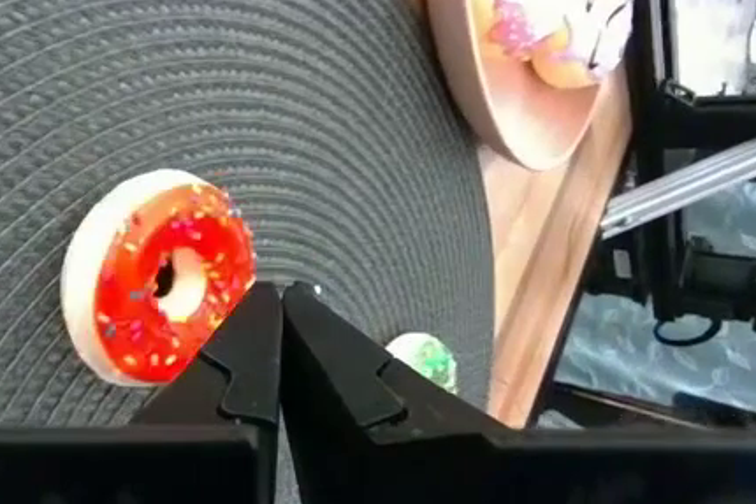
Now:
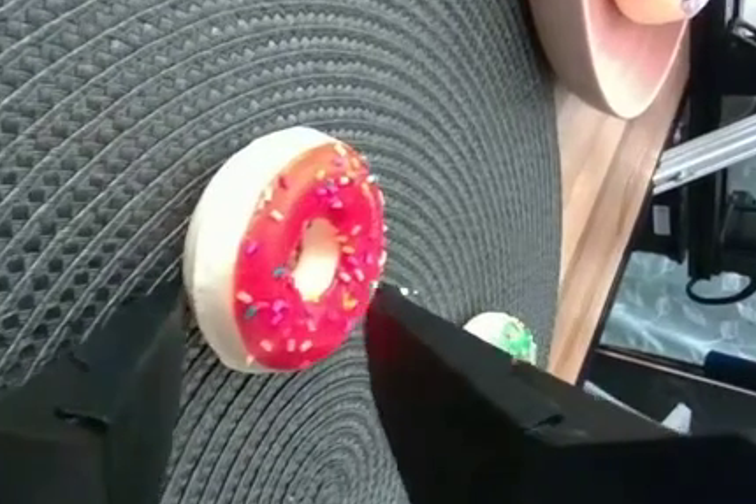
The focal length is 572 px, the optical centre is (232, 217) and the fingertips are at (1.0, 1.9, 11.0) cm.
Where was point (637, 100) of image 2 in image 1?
[554, 153]
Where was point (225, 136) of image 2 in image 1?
[135, 170]
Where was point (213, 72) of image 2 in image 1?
[122, 119]
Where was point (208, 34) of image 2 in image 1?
[116, 88]
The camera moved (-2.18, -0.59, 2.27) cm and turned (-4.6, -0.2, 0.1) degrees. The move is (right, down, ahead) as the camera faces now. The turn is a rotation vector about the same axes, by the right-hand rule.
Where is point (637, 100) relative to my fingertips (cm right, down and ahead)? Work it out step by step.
In image 1: (554, 153)
Lens distortion: small
Corrected for the turn = (554, 153) rotated by (4.6, 0.2, -0.1) degrees = (560, 105)
Shift in x = 560 - 637 = -77 px
Pixels from centre = 560 - 232 = 328 px
Depth = (focal length * move right - pixels from centre * move ahead) / shift = (572 * (-2.18) - 328 * 2.27) / (-77) = (-1246.96 - 744.56) / (-77) = -1991.52 / (-77) = 25.9 cm
Right of the camera ≈ 18.6 cm
Down from the camera ≈ -5.4 cm
Offset = (right, down, depth) - fingertips = (18.6, -5.4, 25.9) - (1.0, 1.9, 11.0) = (17.6, -7.3, 14.9) cm
Between the fingers? no
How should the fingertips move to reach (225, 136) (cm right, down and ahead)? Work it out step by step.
In image 1: (135, 170)
Lens distortion: small
Corrected for the turn = (135, 170) rotated by (4.6, 0.2, -0.1) degrees = (136, 124)
Shift in x = 136 - 225 = -89 px
Pixels from centre = 136 - 232 = -96 px
Depth = (focal length * move right - pixels from centre * move ahead) / shift = (572 * (-2.18) - (-96) * 2.27) / (-89) = (-1246.96 - (-217.92)) / (-89) = -1029.04 / (-89) = 11.6 cm
Right of the camera = (x - centre x) * depth / focal length = (225 - 232) * 11.6 / 572 = -0.1 cm
Down from the camera = (y - centre y) * depth / focal length = (136 - 217) * 11.6 / 572 = -1.6 cm
Offset = (right, down, depth) - fingertips = (-0.1, -1.6, 11.6) - (1.0, 1.9, 11.0) = (-1.1, -3.5, 0.6) cm
Between the fingers? no
